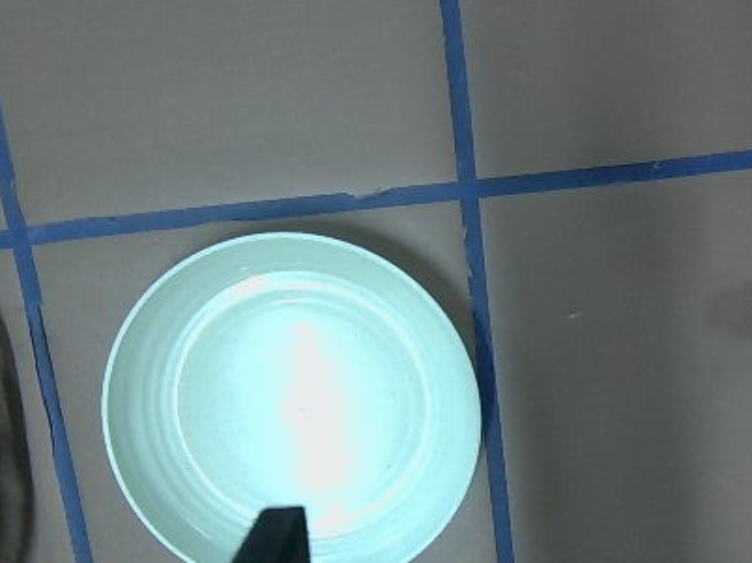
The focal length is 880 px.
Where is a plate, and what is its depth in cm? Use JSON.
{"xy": [287, 369], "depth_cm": 47.0}
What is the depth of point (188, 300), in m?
0.454
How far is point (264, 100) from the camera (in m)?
0.448
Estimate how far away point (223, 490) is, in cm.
48.1
